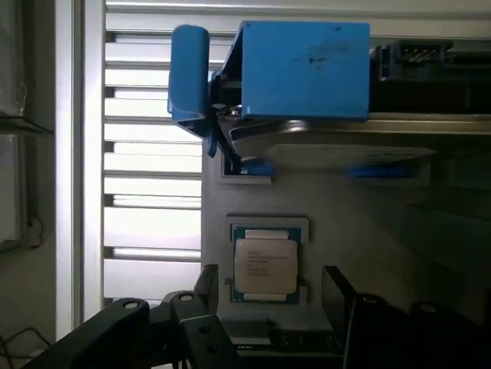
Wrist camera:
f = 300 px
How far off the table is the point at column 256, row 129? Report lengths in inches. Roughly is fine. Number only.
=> 6
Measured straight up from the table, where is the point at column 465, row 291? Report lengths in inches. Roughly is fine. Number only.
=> 0
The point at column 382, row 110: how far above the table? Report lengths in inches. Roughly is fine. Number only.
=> 6
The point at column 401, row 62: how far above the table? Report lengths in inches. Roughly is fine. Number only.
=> 6
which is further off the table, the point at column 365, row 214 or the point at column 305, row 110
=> point at column 305, row 110
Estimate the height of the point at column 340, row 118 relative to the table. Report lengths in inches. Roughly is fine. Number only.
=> 6
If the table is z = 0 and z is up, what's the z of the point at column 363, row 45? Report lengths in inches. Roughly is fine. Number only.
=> 6
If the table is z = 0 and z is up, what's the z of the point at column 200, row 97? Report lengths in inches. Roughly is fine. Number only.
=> 6
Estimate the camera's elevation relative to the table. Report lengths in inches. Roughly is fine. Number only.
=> 9
